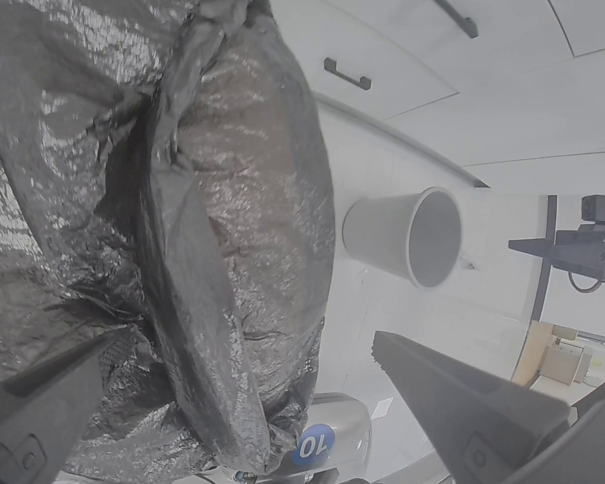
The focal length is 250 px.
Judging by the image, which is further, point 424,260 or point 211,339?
point 424,260

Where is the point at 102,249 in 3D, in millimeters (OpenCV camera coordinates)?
(-83, 5, 88)

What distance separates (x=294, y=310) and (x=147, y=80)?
0.161 meters

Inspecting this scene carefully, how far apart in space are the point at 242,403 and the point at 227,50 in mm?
194

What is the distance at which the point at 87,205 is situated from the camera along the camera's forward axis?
0.257 feet

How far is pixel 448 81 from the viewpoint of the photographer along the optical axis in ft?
1.267

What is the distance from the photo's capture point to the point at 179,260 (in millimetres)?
88

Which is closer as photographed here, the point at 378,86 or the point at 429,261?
the point at 378,86

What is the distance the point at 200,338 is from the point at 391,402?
1.170 metres

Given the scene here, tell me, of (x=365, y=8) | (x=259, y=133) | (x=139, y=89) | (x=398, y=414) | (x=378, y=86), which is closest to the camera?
(x=139, y=89)

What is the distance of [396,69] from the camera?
15.18 inches

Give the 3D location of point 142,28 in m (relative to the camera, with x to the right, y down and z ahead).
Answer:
(-0.077, -0.108, 0.085)

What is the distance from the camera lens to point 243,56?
0.131 metres

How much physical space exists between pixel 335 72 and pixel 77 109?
17.58 inches

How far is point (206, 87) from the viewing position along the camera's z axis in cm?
11.6

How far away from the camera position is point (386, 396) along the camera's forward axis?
0.953 meters

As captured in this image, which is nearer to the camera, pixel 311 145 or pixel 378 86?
pixel 311 145

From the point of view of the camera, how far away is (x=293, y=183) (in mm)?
158

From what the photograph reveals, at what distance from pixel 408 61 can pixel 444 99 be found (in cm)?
14.1

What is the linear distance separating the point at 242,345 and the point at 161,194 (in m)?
0.077

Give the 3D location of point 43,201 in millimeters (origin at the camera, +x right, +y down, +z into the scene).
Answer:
(-98, -13, 66)

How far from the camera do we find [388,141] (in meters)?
0.776

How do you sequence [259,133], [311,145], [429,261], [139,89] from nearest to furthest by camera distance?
[139,89]
[259,133]
[311,145]
[429,261]
